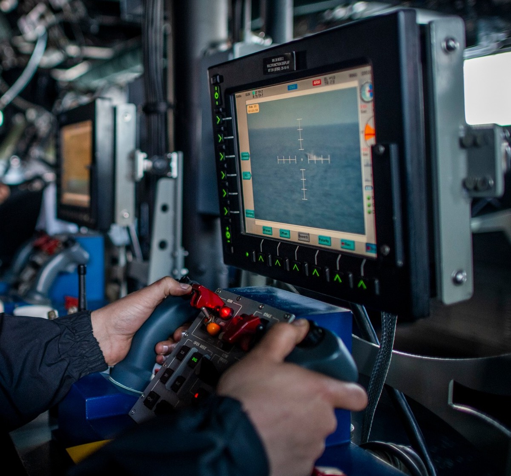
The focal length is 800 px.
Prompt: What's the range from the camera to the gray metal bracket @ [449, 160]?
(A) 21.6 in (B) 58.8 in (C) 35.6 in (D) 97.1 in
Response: C

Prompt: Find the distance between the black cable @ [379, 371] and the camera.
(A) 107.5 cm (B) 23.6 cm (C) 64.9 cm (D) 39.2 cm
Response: A

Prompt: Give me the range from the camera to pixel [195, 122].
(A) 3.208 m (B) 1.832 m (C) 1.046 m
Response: B

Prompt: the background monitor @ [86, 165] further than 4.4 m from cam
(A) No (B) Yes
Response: A

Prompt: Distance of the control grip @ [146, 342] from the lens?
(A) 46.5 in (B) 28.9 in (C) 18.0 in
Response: A

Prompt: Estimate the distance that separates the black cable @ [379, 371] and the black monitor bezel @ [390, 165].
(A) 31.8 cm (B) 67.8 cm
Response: A

